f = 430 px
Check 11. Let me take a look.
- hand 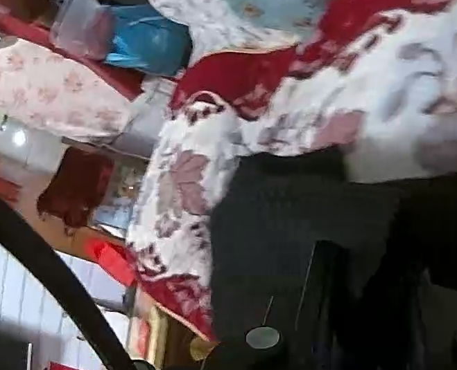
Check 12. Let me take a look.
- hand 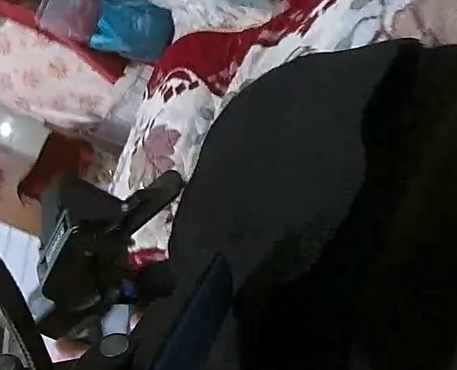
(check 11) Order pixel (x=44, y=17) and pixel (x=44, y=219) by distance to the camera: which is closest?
Pixel (x=44, y=17).
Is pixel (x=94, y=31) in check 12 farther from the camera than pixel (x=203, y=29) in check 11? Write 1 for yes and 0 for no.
1
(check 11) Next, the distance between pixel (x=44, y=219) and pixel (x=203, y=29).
1.231 metres.
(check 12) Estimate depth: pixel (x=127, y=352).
0.084 metres.
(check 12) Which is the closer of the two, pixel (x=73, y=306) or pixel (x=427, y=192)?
Pixel (x=427, y=192).
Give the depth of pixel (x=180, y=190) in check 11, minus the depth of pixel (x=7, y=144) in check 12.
-1.313 metres.
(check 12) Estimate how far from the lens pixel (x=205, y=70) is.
0.790 metres.
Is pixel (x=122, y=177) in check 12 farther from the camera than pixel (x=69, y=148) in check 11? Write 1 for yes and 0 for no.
0
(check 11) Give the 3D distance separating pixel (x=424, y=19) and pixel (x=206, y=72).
0.593 metres.
